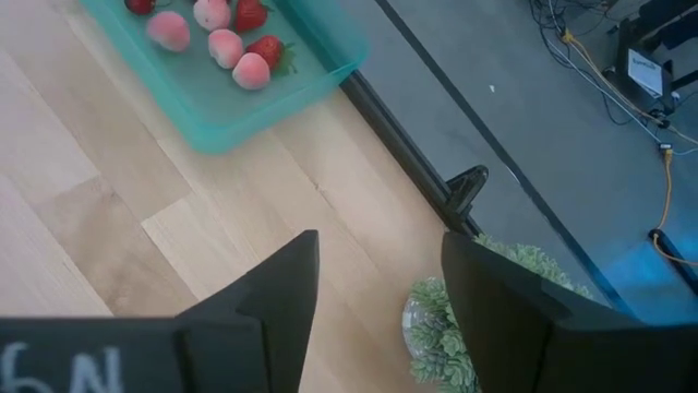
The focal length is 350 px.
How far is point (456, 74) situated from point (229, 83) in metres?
1.697

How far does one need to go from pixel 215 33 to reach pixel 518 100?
6.528 ft

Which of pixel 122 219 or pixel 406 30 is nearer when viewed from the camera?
pixel 122 219

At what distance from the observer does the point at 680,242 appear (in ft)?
7.282

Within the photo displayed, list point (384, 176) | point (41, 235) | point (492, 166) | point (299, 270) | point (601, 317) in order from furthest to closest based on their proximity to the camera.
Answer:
point (492, 166), point (384, 176), point (41, 235), point (299, 270), point (601, 317)

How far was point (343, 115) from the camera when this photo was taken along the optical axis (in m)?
0.385

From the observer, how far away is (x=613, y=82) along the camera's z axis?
2.413 meters

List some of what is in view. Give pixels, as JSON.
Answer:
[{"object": "tupperware", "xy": [218, 120]}]

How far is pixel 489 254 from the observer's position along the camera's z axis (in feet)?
0.293

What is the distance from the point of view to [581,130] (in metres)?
2.130

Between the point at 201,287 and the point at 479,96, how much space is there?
184.3 centimetres

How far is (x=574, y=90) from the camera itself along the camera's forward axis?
2234mm

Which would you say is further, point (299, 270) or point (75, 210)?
point (75, 210)

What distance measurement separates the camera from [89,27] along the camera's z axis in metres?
0.302

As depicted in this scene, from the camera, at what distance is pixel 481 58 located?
194.4 cm

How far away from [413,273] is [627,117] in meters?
2.827

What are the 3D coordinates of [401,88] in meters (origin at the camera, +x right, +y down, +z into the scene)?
(0.243, -0.490, 1.621)

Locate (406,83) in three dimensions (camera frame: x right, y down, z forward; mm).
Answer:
(266, -522, 1644)
